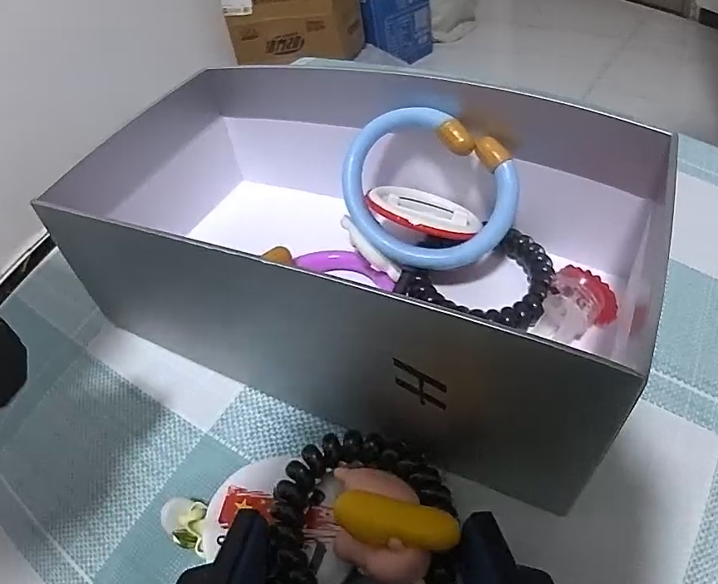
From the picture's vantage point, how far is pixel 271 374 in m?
0.140

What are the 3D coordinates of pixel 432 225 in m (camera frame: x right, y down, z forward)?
(0.023, -0.021, 0.158)

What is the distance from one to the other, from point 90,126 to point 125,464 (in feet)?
3.289

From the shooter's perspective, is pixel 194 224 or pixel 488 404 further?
pixel 194 224

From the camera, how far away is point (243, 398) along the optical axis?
15.5 centimetres

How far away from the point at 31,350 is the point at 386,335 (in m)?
0.170

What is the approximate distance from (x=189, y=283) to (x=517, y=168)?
11.0cm

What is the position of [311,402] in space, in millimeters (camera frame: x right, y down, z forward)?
(-13, 31, 141)

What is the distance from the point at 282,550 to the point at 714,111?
1496mm

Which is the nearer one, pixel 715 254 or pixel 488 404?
pixel 488 404

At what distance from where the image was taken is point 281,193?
0.227 metres

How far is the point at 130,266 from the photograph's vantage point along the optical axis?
0.138 metres

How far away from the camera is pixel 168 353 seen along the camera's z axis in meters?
0.173

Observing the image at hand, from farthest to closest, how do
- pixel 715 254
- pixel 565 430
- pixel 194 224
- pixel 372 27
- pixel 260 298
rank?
pixel 372 27
pixel 194 224
pixel 715 254
pixel 260 298
pixel 565 430

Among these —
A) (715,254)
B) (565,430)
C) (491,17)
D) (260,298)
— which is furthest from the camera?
(491,17)

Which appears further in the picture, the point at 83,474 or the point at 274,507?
the point at 83,474

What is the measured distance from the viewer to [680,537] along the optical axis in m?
0.104

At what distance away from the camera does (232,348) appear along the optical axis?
0.142 meters

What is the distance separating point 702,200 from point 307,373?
198 millimetres

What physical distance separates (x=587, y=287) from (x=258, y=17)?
1.081 meters

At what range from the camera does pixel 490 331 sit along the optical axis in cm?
8.3

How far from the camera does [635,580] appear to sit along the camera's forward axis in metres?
0.100

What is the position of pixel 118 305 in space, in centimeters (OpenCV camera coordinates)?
(-8.5, 0.2, 16.8)
